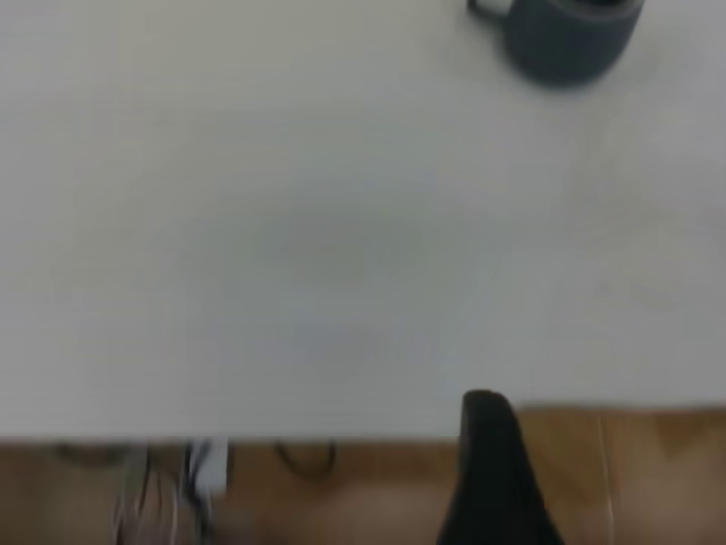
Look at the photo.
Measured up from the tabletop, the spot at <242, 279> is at 0.0 centimeters.
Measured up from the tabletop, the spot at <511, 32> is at 2.2 centimeters.
